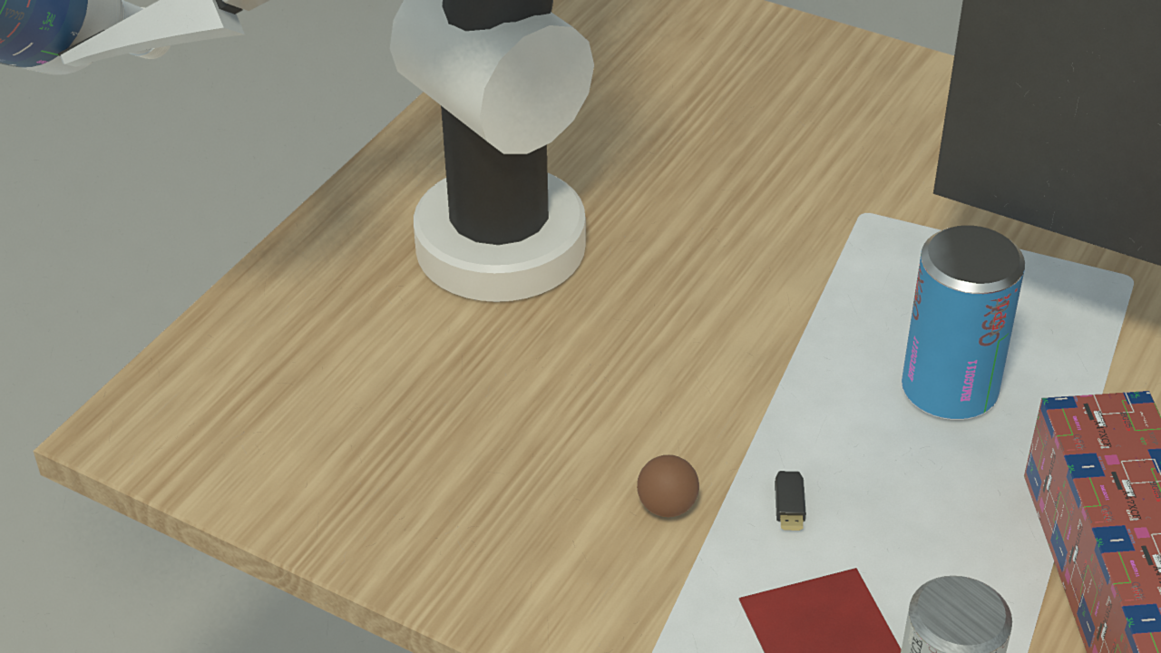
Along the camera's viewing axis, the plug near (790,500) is 1169 mm out.
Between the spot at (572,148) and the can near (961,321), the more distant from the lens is the spot at (572,148).
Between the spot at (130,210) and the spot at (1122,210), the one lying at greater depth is the spot at (130,210).
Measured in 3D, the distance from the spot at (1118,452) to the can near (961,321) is 129 mm.
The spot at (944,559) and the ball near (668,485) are 179 mm apart.
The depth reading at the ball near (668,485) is 1148 mm.
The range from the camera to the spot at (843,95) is 1514 mm.
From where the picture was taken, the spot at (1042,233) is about 1381 mm away.
